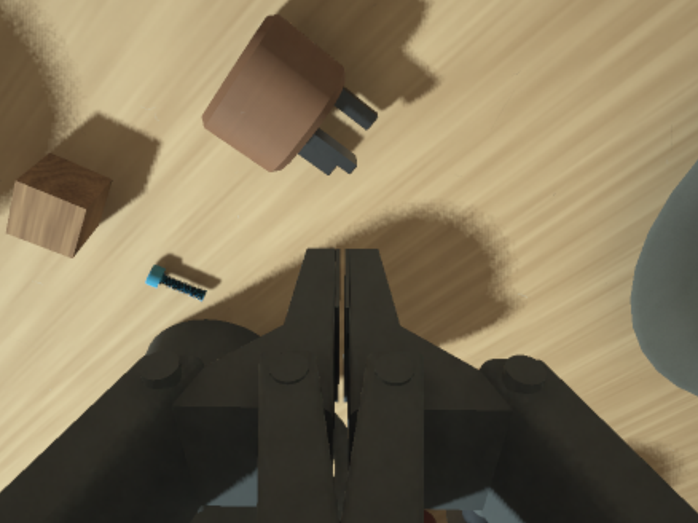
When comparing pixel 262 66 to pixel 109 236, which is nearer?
pixel 262 66

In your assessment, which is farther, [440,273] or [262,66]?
[440,273]

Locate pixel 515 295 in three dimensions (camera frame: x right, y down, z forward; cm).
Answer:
(7.5, 1.5, 22.9)

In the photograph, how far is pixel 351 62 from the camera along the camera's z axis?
169mm

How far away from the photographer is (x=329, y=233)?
209 mm

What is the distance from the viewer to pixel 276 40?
139 mm

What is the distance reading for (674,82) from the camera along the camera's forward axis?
0.174 m

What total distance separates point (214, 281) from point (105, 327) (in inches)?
2.48

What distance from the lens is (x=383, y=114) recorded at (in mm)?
179

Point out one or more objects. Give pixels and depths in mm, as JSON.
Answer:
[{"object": "plug", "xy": [284, 101], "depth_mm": 143}, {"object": "block", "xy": [58, 204], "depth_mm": 172}, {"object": "bolt", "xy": [172, 283], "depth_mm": 215}]

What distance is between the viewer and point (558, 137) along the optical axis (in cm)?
18.5

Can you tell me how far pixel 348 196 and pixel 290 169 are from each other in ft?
0.083

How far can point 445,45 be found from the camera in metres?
0.166

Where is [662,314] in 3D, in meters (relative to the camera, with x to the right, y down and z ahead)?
(0.131, 0.022, 0.215)

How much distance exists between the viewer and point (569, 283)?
225mm

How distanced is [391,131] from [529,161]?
0.179ft
